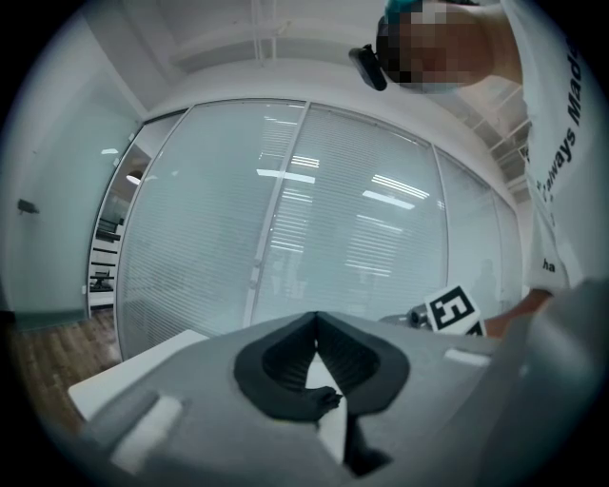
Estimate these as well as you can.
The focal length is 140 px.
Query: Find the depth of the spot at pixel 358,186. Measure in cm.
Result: 76.2 cm
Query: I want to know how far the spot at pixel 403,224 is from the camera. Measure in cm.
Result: 74.7 cm
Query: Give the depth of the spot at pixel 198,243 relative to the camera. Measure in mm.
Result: 638 mm
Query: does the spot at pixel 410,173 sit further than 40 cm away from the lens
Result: Yes
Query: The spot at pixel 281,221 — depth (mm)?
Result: 688 mm
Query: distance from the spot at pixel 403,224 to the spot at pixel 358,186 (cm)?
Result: 34.9 cm
